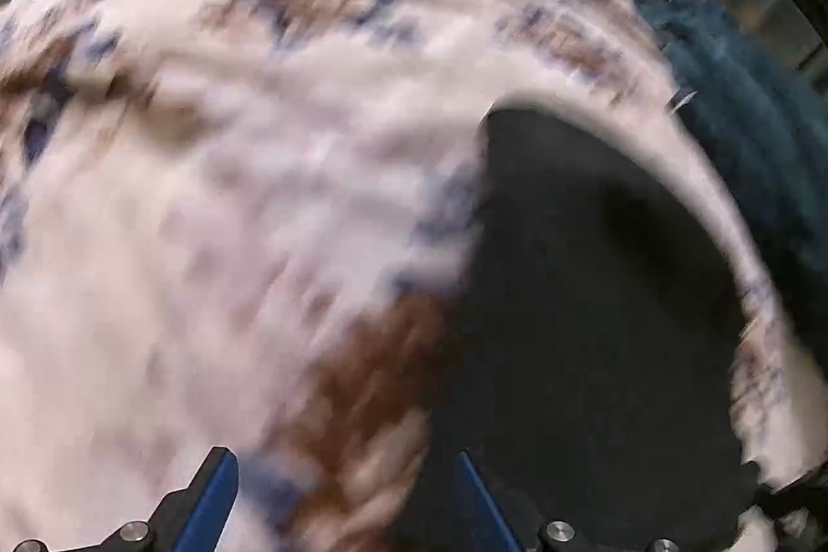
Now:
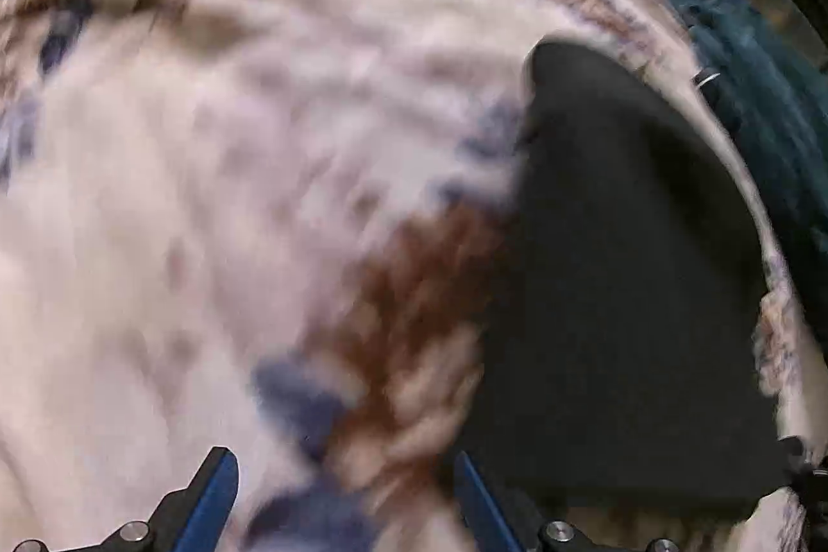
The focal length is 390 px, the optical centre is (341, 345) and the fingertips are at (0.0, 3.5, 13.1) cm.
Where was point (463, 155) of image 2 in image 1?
[416, 239]
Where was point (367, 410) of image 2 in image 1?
[325, 493]
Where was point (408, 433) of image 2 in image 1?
[361, 510]
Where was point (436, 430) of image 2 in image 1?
[387, 505]
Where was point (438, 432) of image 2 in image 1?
[388, 507]
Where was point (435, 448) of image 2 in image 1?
[386, 521]
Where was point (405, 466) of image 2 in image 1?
[359, 537]
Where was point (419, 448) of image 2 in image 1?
[371, 522]
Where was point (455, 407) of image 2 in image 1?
[404, 483]
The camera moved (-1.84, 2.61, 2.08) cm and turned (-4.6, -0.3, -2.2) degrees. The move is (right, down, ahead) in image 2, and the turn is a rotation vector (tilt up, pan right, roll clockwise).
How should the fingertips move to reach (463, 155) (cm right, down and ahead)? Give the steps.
Same point in image 1: (416, 239)
Lens distortion: too large to triangulate
Estimated depth ~ 17.2 cm
Right of the camera ~ 6.1 cm
Down from the camera ~ -9.6 cm
Offset = (right, down, depth) - fingertips = (6.1, -9.6, 17.2) - (0.0, 3.5, 13.1) = (6.1, -13.1, 4.1) cm
Would the fingertips close on that exact spot? no
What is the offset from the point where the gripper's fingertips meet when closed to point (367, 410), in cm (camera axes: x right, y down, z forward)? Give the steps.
Same point in image 1: (325, 493)
Lens distortion: too large to triangulate
Estimated depth ~ 14.2 cm
Right of the camera = (x - centre x) * depth / focal length = (367 - 341) * 14.2 / 390 = 0.9 cm
Down from the camera = (y - centre y) * depth / focal length = (410 - 345) * 14.2 / 390 = 2.4 cm
Offset = (right, down, depth) - fingertips = (0.9, 2.4, 14.2) - (0.0, 3.5, 13.1) = (0.9, -1.1, 1.1) cm
Would the fingertips close on that exact spot? maybe
